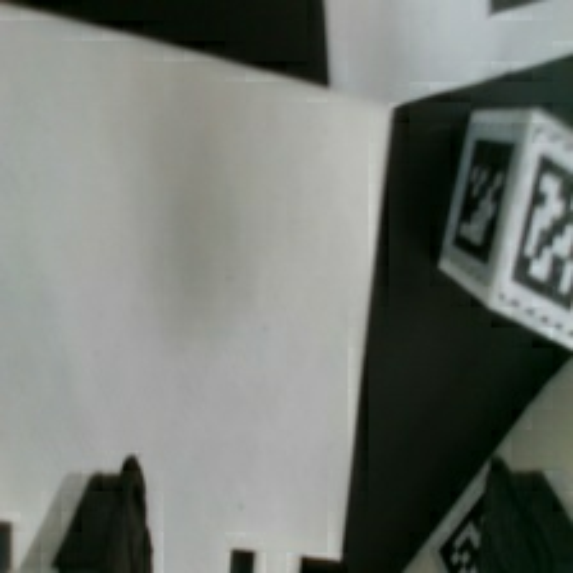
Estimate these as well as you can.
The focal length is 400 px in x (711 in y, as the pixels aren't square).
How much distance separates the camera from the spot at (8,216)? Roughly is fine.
4 inches.

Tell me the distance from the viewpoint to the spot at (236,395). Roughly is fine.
4 inches.

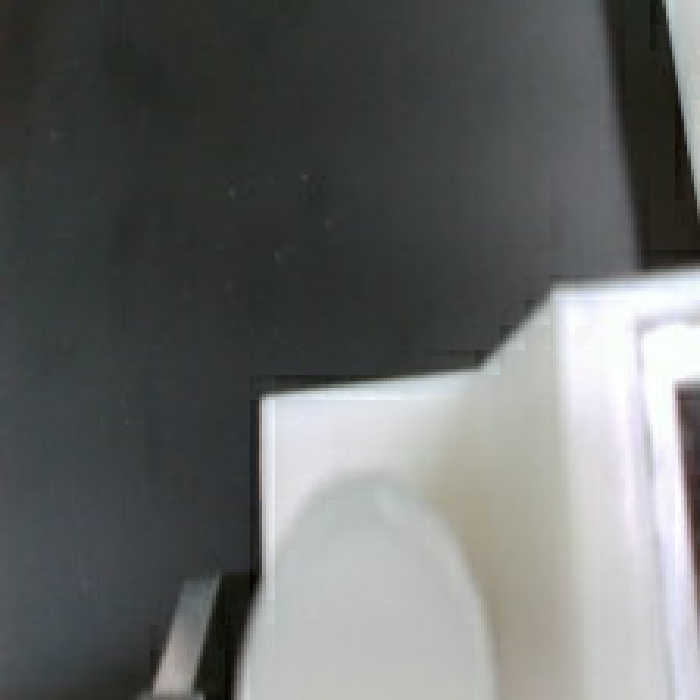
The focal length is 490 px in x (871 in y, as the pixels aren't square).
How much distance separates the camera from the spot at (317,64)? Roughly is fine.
6 inches.

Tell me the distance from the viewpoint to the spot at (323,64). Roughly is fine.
6 inches.

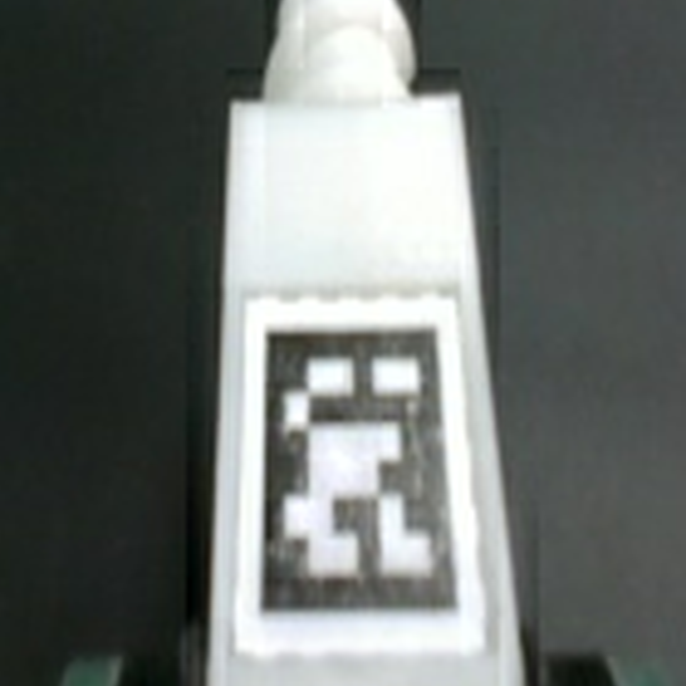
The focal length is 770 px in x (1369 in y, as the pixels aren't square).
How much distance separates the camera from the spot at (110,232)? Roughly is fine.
5 inches.

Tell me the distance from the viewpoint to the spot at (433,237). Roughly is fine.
3 inches.

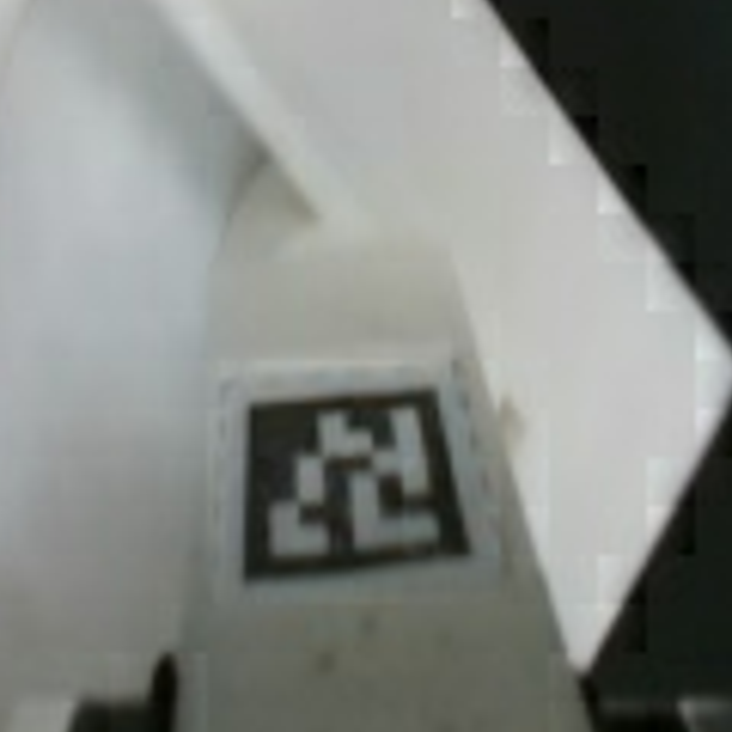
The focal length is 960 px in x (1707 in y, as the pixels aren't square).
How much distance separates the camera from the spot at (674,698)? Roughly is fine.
7 inches.

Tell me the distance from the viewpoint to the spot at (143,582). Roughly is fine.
6 inches.

